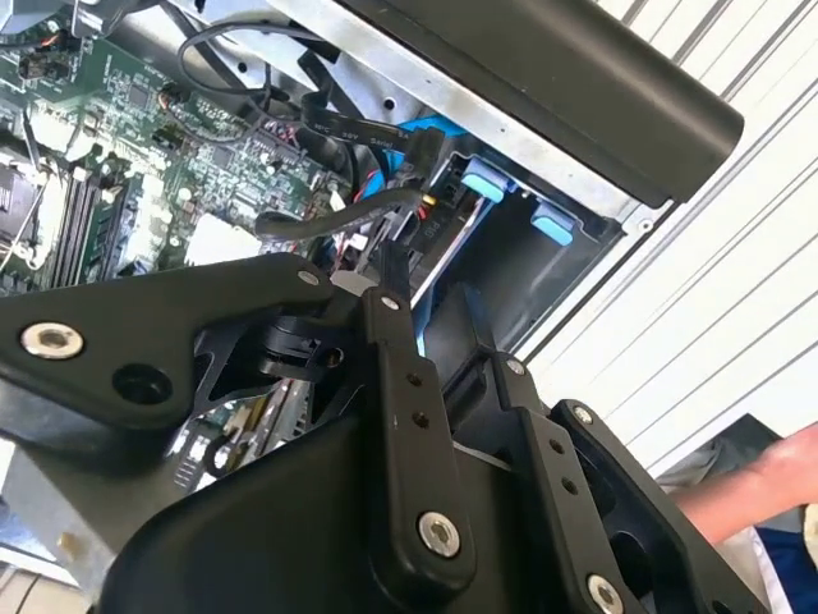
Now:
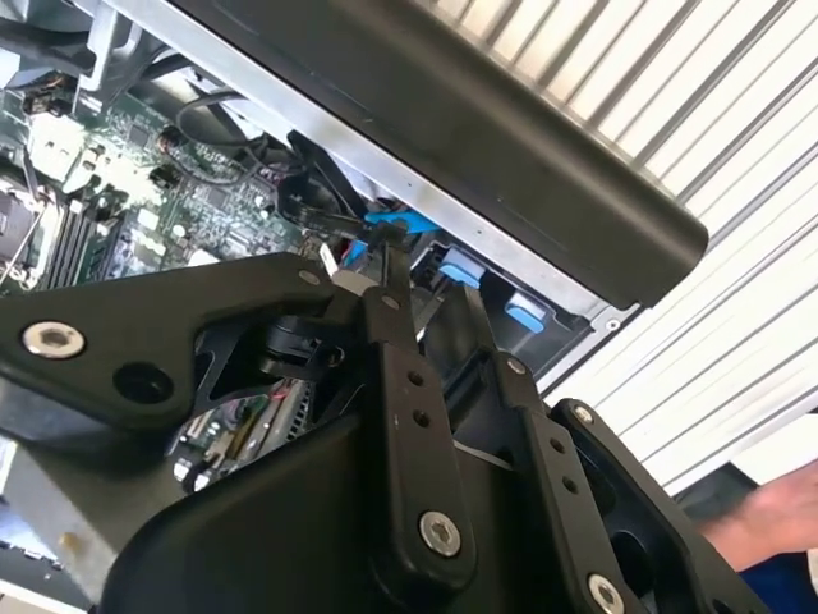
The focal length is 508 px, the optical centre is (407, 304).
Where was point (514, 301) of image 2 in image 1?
[540, 213]
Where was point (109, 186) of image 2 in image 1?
[111, 154]
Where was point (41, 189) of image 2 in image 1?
[43, 161]
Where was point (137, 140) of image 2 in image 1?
[137, 100]
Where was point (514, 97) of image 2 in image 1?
out of view
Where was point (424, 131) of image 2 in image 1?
[443, 19]
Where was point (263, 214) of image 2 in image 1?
[270, 170]
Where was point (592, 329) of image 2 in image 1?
[624, 233]
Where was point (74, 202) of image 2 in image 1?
[78, 170]
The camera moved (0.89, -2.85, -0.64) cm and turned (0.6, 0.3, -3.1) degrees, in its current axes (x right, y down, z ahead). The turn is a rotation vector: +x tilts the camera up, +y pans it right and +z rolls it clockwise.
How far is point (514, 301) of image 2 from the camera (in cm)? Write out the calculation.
In image 1: (540, 213)
Lens distortion: small
With the camera's turn undone = (540, 213) rotated by (-0.6, -0.3, 3.1) degrees = (541, 226)
Disparity in y = 226 - 301 = -75 px
Pixels from centre = 226 - 304 = -78 px
Depth = (focal length * move down - pixels from centre * move ahead) / disparity = (508 * (-2.85) - (-78) * (-0.64)) / (-75) = (-1447.8 - 49.92) / (-75) = -1497.72 / (-75) = 20.0 cm
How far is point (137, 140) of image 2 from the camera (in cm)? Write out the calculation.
In image 1: (137, 100)
Lens distortion: small
With the camera's turn undone = (137, 100) rotated by (-0.6, -0.3, 3.1) degrees = (146, 91)
Disparity in y = 91 - 140 = -49 px
Pixels from centre = 91 - 304 = -213 px
Depth = (focal length * move down - pixels from centre * move ahead) / disparity = (508 * (-2.85) - (-213) * (-0.64)) / (-49) = (-1447.8 - 136.32) / (-49) = -1584.12 / (-49) = 32.3 cm
